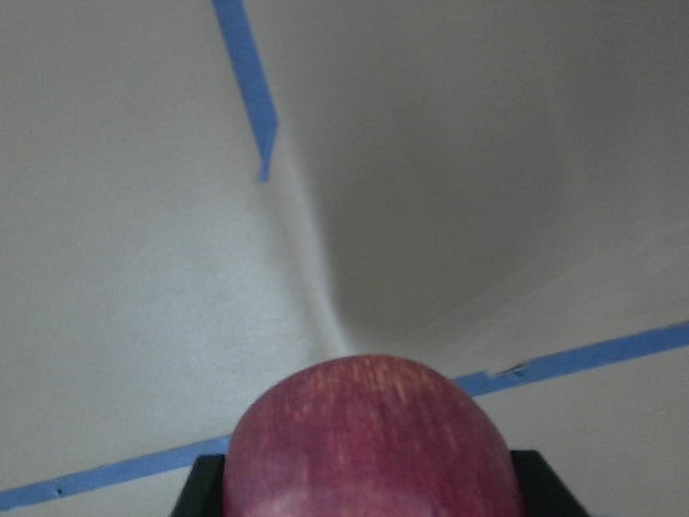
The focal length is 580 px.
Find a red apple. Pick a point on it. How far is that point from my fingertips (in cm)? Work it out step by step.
Where the fingertips would meet: at (365, 478), depth ≈ 16.0 cm
Red apple: at (365, 463), depth ≈ 12.0 cm
Ahead = object depth − fingertip depth = 12.0 − 16.0 = -4.0 cm
Right of the fingertips ≈ -0.3 cm
Down from the fingertips ≈ -1.7 cm
Distance = √(ahead² + right² + down²) = √((-4.0)² + (-0.3)² + (-1.7)²) = 4.4 cm
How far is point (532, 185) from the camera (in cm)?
20.2
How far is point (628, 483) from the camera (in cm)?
23.3
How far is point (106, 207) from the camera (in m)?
0.216
